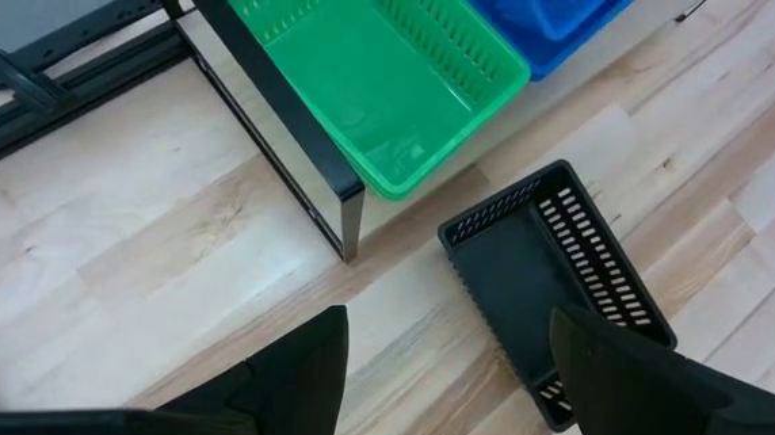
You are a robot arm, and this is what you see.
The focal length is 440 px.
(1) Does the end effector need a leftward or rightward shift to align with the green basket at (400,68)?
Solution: Left
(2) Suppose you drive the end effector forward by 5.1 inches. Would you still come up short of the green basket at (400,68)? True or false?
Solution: True
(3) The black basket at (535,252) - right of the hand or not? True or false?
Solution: True
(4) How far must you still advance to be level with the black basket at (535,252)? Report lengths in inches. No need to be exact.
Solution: Approx. 10 inches
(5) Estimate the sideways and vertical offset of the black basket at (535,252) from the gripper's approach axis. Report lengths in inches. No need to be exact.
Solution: Right by 4 inches, then down by 3 inches
